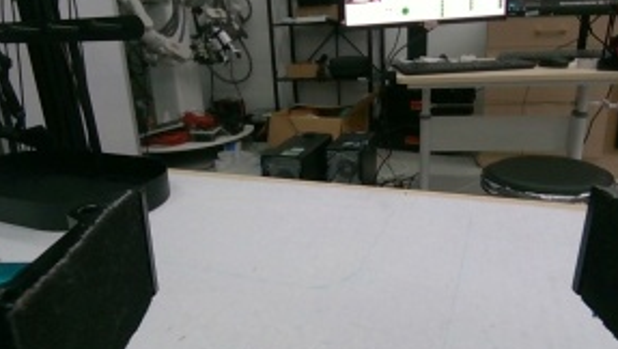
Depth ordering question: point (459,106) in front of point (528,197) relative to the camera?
no
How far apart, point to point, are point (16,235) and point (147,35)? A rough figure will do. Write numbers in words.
two hundred fifty-nine centimetres
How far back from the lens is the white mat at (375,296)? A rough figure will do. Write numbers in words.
thirty-one centimetres
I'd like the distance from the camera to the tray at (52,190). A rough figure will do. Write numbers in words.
fifty-seven centimetres
